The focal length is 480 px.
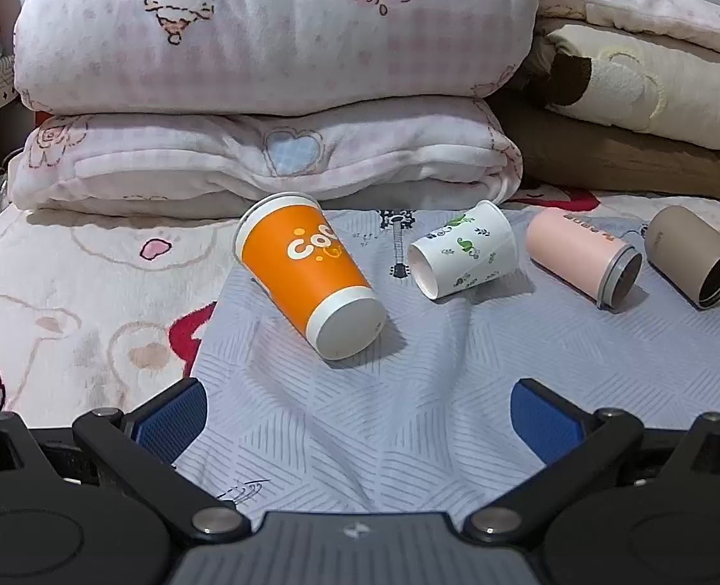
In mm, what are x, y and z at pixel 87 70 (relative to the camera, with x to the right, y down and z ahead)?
(-299, -241, 417)

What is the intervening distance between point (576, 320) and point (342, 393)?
22.7 cm

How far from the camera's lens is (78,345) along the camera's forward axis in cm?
35.5

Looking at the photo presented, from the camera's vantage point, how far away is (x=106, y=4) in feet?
1.291

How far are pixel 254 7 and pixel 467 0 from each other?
22.5cm

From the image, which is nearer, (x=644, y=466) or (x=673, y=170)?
(x=644, y=466)

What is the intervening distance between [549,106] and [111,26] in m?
0.605

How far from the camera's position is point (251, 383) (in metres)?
0.335

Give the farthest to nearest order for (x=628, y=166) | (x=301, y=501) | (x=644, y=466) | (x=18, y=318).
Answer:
1. (x=628, y=166)
2. (x=18, y=318)
3. (x=301, y=501)
4. (x=644, y=466)

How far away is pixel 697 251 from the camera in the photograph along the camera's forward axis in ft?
1.306

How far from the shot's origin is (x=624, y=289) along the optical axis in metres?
0.417

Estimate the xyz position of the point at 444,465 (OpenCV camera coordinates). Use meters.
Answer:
(0.053, 0.108, 0.280)

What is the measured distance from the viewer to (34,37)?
38.9 cm

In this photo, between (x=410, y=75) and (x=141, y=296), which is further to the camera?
(x=410, y=75)

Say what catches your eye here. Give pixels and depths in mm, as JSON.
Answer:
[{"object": "grey cloth", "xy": [412, 388], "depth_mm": 336}, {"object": "orange cup", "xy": [307, 270], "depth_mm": 355}, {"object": "pink cup", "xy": [581, 258], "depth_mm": 415}, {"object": "white cup", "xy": [466, 258], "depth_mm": 396}, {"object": "bed", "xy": [48, 325], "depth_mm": 383}, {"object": "stacked quilts", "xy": [271, 25], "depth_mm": 430}]

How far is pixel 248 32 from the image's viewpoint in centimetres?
43.1

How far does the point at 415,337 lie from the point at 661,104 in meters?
0.556

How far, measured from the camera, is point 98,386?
1.070 feet
